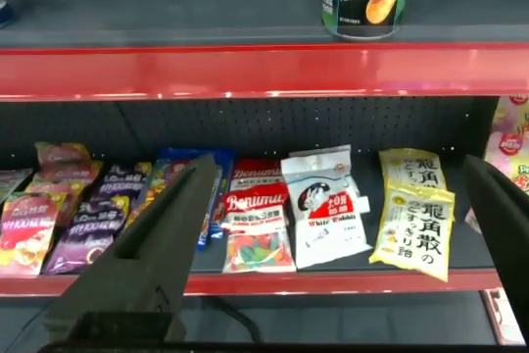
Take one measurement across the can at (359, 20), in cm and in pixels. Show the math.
Actual size ~ 6.0 cm
Opposite edges: (322, 20), (400, 20)
Apparent size = 400 - 322 = 78 px
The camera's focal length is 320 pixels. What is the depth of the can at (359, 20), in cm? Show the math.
Depth = focal length * actual size / apparent size = 320 * 6.0 / 78 = 24.6 cm
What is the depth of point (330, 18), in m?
0.251
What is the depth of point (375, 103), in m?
0.650
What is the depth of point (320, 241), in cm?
57.7
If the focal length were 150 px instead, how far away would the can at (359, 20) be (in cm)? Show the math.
Depth = focal length * actual size / apparent size = 150 * 6.0 / 78 = 11.5 cm
